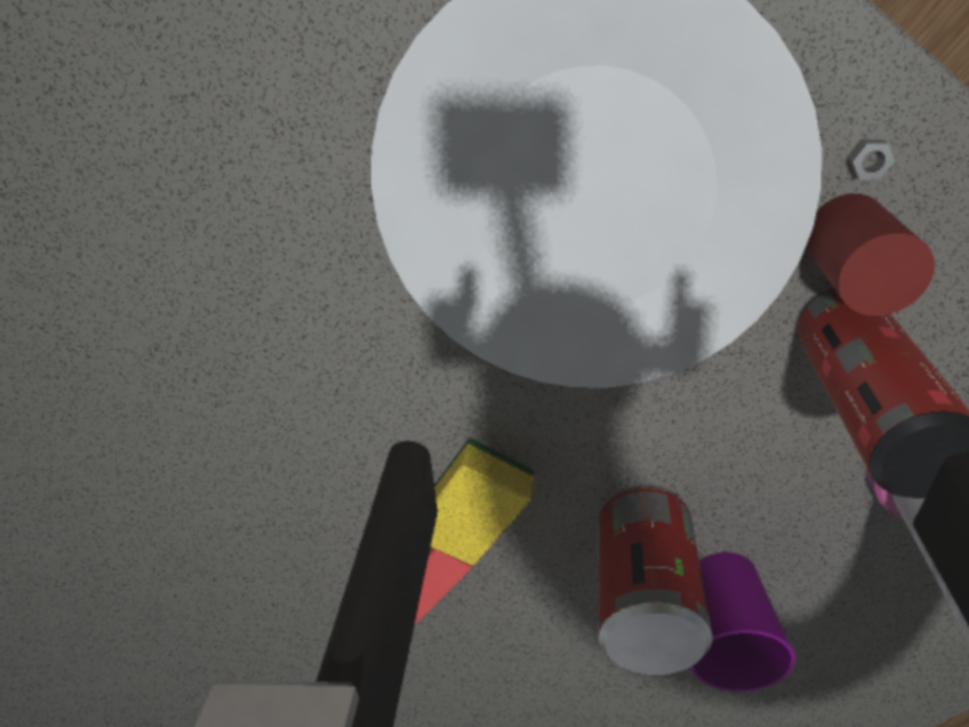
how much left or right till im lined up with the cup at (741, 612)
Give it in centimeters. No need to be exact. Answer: From here, 11 cm to the right.
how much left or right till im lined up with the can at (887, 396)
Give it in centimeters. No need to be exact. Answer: From here, 13 cm to the right.
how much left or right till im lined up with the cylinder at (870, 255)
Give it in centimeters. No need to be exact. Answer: From here, 13 cm to the right.
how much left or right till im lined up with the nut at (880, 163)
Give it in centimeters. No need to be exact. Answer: From here, 15 cm to the right.
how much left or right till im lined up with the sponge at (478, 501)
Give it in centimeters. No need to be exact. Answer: From here, 8 cm to the left.
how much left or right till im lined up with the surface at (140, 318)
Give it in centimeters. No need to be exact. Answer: From here, 31 cm to the left.
